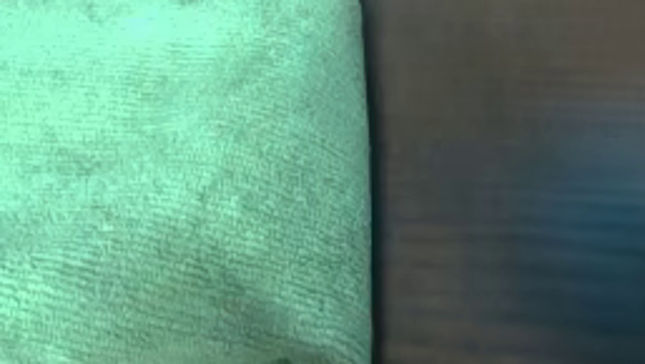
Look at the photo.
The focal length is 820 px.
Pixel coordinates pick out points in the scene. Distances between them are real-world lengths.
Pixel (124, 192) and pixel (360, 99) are 2.7 inches apart.
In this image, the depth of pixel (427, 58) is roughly 9.8 inches.
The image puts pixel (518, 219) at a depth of 8.6 inches.
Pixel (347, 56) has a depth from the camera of 8.6 inches.
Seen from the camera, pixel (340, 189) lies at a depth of 7.8 inches.
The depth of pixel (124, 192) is 7.5 inches.
